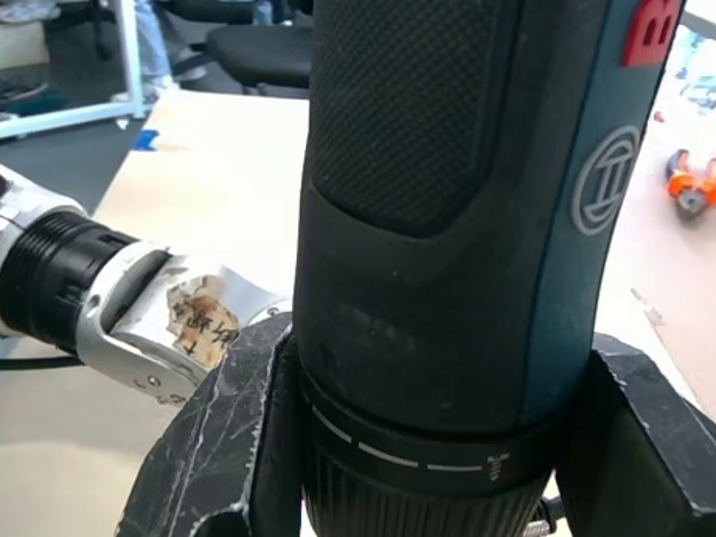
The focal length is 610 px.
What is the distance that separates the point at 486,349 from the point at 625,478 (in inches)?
0.85

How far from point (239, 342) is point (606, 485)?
4.9cm

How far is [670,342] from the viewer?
0.42 m

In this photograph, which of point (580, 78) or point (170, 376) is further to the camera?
point (170, 376)

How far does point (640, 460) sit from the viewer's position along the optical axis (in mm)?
63

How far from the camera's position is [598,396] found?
0.07 meters

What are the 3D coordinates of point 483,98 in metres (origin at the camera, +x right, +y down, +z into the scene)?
(0.011, -0.015, 0.054)

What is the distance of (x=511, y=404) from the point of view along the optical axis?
0.220 ft

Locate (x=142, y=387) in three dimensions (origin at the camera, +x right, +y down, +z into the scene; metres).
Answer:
(-0.085, 0.047, 0.240)

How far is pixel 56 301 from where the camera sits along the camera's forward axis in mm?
240

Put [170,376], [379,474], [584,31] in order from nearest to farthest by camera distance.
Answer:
[584,31]
[379,474]
[170,376]

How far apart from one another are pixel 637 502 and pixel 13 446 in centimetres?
32.8

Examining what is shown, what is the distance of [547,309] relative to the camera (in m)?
0.06

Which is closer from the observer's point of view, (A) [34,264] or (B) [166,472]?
(B) [166,472]

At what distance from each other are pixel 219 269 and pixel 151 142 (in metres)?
0.41

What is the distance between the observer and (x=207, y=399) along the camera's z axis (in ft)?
0.23

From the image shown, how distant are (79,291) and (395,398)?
0.20m

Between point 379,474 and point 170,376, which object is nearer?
point 379,474

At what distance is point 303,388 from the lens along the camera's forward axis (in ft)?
0.25

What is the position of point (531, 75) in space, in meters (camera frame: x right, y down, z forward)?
(0.015, -0.017, 0.053)

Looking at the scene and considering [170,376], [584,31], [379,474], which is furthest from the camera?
[170,376]

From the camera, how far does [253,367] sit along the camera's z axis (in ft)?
0.25
